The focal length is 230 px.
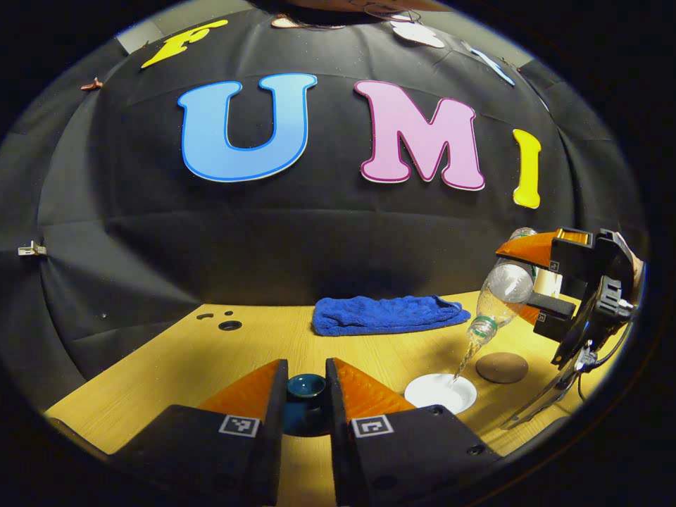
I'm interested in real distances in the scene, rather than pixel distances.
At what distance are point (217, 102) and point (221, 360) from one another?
0.611m

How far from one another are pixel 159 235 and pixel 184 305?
0.252m

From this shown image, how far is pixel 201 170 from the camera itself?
388 millimetres

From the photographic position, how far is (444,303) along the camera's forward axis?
50.8 centimetres

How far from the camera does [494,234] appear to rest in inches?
22.50

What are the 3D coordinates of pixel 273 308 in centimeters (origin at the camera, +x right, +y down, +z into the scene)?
(-17.3, 17.0, 57.9)

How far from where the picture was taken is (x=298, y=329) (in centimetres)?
46.7

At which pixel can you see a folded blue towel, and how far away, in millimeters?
[386,314], 517 millimeters

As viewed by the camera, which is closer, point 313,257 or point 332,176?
point 332,176

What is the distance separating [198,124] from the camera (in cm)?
35.0

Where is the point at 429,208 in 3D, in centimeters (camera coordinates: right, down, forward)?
(23.3, -12.5, 52.3)

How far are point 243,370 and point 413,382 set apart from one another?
263 millimetres

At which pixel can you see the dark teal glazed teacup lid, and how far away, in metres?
(305,390), 0.105 metres

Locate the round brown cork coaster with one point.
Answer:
(502, 366)

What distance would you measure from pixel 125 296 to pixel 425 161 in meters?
0.929

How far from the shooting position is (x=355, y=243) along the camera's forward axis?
0.529 m

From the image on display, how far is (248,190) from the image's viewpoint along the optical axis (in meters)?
0.444

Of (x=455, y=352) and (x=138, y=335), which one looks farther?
(x=138, y=335)

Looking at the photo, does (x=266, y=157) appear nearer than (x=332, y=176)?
Yes

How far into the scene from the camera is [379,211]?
509mm
